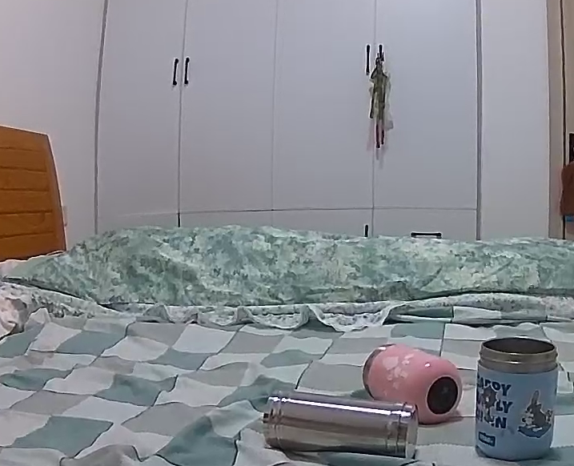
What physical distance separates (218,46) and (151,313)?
1.662m

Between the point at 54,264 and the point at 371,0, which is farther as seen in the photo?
the point at 371,0

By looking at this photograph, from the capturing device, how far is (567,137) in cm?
225.5

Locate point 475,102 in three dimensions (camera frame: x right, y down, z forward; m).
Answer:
(0.744, -0.550, 2.335)

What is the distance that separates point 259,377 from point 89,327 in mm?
463

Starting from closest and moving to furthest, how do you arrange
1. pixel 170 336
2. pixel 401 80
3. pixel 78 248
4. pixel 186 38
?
pixel 170 336 → pixel 78 248 → pixel 401 80 → pixel 186 38

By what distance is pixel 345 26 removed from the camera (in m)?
2.441

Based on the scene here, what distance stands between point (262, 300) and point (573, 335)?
668 millimetres

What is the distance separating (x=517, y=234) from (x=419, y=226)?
0.405 m

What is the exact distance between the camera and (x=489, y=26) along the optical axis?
231.4cm

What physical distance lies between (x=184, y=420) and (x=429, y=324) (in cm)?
61.1

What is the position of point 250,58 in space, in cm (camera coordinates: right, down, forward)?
(-17.6, -75.4, 253.2)

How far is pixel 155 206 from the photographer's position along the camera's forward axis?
2.648m

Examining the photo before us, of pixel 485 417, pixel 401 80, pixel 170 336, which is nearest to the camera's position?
pixel 485 417

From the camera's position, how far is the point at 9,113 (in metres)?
2.055

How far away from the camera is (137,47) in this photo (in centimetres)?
265.1

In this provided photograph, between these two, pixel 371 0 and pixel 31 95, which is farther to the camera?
pixel 371 0

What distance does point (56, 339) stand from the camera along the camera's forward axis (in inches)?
42.05

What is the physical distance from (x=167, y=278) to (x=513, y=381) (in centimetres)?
103.0

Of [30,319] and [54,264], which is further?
[54,264]

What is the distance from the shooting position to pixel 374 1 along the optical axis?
241.3 cm

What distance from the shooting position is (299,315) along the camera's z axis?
1.210 meters

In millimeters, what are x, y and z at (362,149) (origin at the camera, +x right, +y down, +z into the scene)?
(300, -345, 2438)
